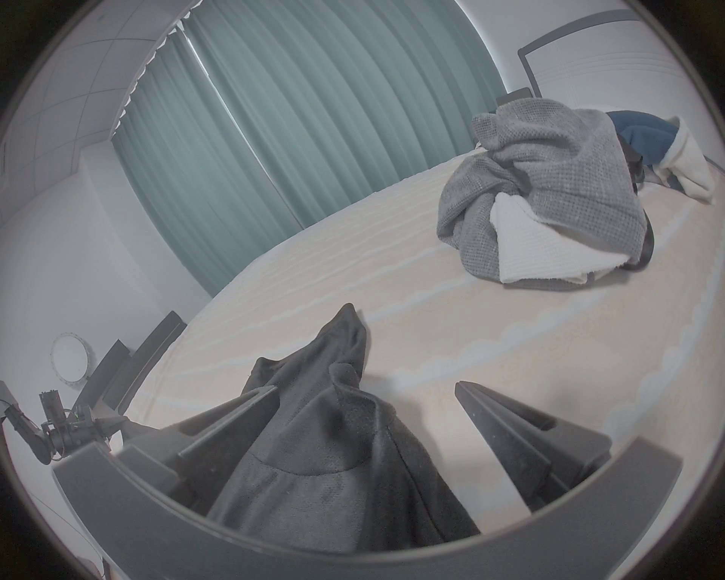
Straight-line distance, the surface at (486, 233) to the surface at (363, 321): 142 millimetres.
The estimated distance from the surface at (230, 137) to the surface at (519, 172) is 1825 millimetres.
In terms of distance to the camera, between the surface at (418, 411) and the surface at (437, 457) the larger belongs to the surface at (418, 411).
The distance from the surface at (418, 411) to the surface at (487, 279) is 122 millimetres.
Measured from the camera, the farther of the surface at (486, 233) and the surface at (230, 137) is the surface at (230, 137).
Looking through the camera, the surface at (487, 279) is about 153 millimetres away.
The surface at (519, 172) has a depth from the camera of 134 millimetres.
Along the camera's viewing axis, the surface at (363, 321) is 193 millimetres out.
